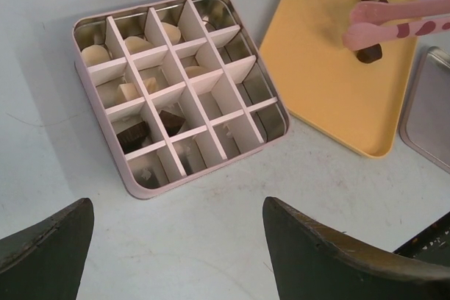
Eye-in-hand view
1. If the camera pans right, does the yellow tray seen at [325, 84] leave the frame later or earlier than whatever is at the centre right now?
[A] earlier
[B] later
[B]
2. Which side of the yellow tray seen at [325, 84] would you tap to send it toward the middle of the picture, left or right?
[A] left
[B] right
[B]
